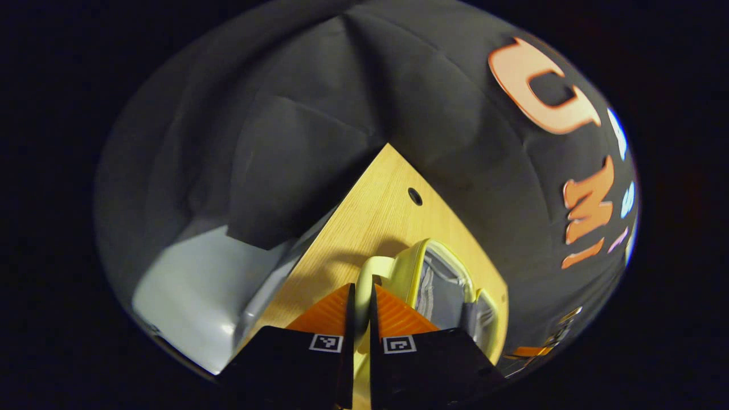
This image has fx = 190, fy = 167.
1. Which is farther out, the spot at pixel (504, 269) or the spot at pixel (412, 292)? Format: JSON
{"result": "spot at pixel (504, 269)"}
2. Checking: how far is the spot at pixel (423, 204) from my camera right now? Report lengths in inches. Format: JSON
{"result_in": 19.5}
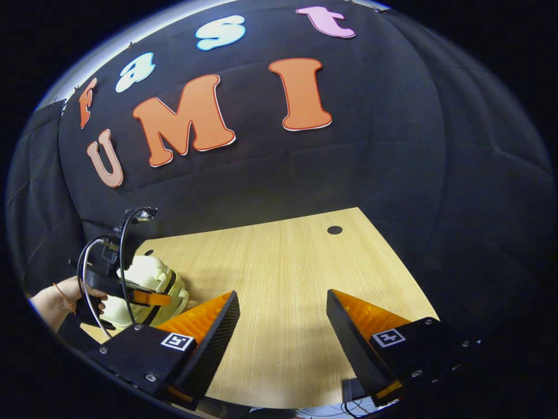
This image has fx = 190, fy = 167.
3. Checking: how far is the spot at pixel (161, 111) from my camera right now? Report lengths in inches. Format: JSON
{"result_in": 18.0}
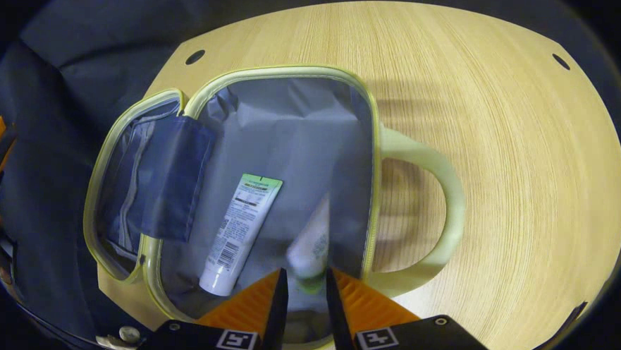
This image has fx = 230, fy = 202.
4. Checking: how far is the suitcase handle at (456, 199) from my camera right now? Report lengths in inches. Format: JSON
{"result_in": 5.4}
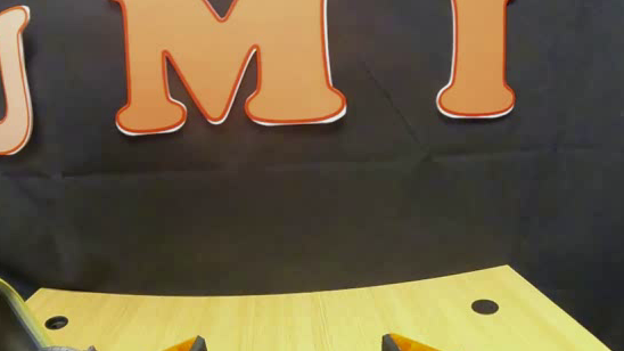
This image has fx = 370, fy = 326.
5. Checking: how far is the spot at pixel (380, 59) from my camera right now? Report lengths in inches. Format: JSON
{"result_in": 20.7}
